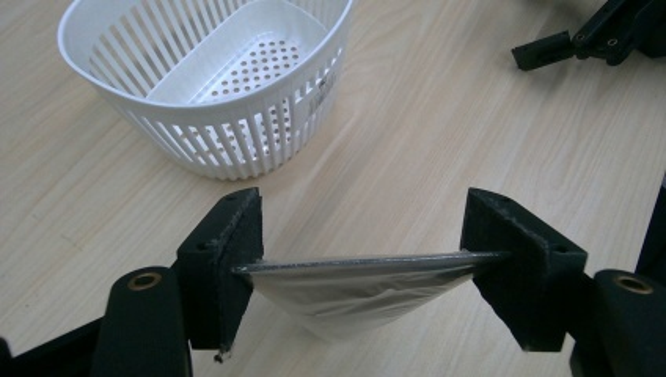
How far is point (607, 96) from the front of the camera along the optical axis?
290 millimetres

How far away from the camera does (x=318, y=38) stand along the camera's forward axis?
10.65 inches

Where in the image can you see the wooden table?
[473,118]

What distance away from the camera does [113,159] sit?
0.799ft

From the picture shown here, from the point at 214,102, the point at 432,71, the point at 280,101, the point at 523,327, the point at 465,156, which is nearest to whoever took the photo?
the point at 523,327

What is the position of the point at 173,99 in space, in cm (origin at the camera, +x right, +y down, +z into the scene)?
(-11.4, -6.4, 24.5)

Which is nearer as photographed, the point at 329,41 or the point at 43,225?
the point at 329,41

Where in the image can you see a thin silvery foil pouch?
(354,286)

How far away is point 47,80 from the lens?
0.867ft

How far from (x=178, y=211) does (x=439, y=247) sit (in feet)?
0.594

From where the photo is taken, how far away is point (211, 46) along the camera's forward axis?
0.255 metres

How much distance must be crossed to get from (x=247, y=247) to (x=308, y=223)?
14.5 centimetres

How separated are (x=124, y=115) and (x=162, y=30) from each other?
73mm

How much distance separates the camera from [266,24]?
281 millimetres

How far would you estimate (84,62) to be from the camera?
16.6 cm

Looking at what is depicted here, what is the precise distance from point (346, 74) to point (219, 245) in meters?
0.239

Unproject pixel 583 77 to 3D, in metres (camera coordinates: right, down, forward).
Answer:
(0.221, -0.097, 0.296)

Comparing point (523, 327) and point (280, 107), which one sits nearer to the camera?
point (523, 327)

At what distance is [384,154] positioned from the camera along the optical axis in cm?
25.8
